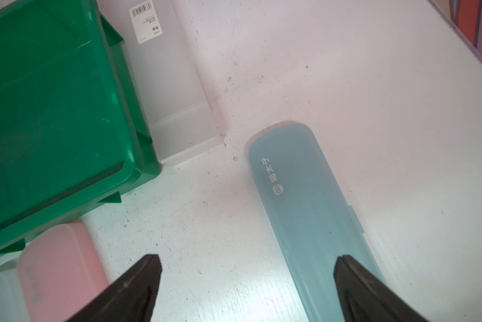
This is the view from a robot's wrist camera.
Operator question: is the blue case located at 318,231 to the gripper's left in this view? No
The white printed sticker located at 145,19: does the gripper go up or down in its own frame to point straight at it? Up
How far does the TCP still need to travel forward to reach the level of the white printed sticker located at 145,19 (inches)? Approx. 9.4 inches
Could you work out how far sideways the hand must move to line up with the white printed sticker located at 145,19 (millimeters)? Left 150 millimeters
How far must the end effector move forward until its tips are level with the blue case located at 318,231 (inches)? Approx. 2.9 inches
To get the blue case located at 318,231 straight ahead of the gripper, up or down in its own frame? Down
